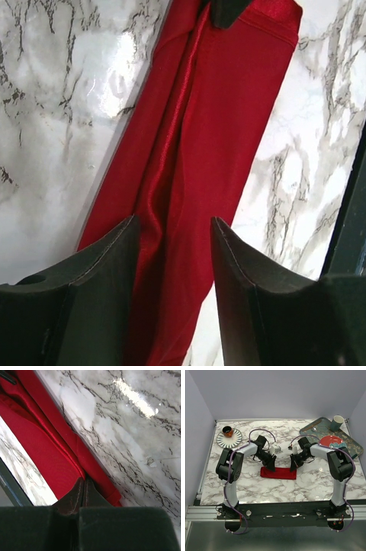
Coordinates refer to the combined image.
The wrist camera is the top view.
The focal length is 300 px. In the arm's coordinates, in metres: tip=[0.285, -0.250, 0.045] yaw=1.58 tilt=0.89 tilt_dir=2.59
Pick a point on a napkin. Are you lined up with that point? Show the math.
Napkin: at (200, 129)
Going straight down, the gripper lands at: (159, 218)
Gap right in the image: about 0.029 m
Gap up in the image: about 0.048 m
Image right, in the arm's axes = (cos(yaw), sin(yaw)) = (cos(1.58), sin(1.58)) = (-0.009, 1.000)
Image up, in the arm's axes = (-sin(yaw), cos(yaw)) = (-1.000, -0.009)
Move = gap right * image right + gap up * image up = 0.029 * (-0.009, 1.000) + 0.048 * (-1.000, -0.009) = (-0.048, 0.029) m
Goal = tip + move = (0.285, -0.250) + (-0.048, 0.029) = (0.237, -0.221) m
Length of the move = sqrt((-0.048)^2 + 0.029^2) = 0.056 m
Lined up (within 0.02 m)? 0.056 >= 0.02, so no
